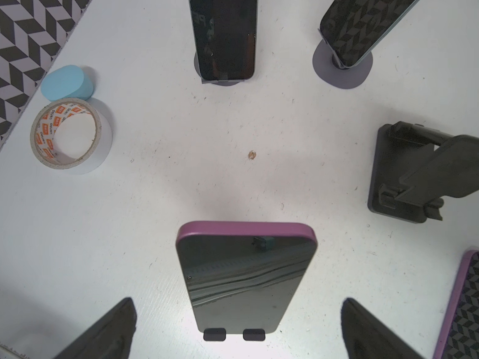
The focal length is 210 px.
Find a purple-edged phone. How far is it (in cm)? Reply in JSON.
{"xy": [244, 262], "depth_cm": 11.2}
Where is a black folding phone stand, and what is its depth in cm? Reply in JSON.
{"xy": [419, 173], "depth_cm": 21.1}
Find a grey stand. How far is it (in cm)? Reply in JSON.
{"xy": [341, 78], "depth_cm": 30.2}
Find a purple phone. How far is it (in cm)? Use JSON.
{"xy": [472, 336], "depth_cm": 24.3}
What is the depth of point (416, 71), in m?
0.30
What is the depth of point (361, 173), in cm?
28.0
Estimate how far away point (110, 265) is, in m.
0.26
